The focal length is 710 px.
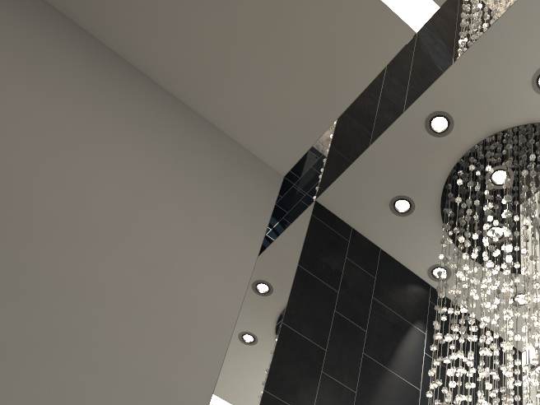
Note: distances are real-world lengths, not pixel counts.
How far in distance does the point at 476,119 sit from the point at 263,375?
7.23ft

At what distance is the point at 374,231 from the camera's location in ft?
18.4

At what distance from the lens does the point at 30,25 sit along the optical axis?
4.85 m

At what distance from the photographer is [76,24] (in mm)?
5119

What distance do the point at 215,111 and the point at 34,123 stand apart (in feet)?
4.37

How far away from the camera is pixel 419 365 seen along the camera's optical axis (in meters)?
5.10

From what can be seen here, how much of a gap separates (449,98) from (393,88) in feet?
1.22

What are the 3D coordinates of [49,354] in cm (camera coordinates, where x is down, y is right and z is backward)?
(74, -109, -350)

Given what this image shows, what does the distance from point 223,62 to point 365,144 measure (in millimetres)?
1084

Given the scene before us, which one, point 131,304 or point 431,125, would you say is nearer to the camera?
point 131,304

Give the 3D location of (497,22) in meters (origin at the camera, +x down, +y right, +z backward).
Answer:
(-1.03, 1.34, -4.48)

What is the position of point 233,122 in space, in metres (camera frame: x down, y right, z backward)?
(-0.54, -0.25, -5.30)

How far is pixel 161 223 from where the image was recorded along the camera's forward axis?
4.47 m

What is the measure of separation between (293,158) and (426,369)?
1.83 m

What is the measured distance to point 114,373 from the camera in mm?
3627

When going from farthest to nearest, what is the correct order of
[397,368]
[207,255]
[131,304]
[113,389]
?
[397,368]
[207,255]
[131,304]
[113,389]

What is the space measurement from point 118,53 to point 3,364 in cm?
253

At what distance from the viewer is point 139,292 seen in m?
4.05

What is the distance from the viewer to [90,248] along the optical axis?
4.05 metres

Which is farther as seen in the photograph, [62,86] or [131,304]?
[62,86]

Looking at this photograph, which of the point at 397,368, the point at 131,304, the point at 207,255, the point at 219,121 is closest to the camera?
the point at 131,304

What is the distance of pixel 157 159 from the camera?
15.7ft

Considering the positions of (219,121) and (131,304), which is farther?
(219,121)
